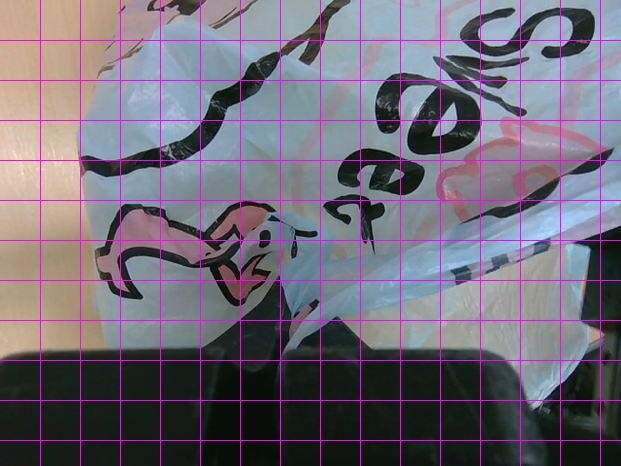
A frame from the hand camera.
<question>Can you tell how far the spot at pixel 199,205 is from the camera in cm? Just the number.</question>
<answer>15.6</answer>
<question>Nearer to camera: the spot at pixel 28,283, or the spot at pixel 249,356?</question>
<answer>spot at pixel 249,356</answer>
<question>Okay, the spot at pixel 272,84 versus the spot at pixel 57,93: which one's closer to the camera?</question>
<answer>spot at pixel 272,84</answer>
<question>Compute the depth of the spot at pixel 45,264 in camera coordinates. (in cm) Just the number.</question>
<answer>20.1</answer>
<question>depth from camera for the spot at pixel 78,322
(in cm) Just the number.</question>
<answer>21.0</answer>
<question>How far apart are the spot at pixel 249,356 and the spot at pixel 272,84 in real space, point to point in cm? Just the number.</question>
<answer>10.9</answer>
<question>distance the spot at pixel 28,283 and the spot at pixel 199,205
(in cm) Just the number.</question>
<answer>11.7</answer>
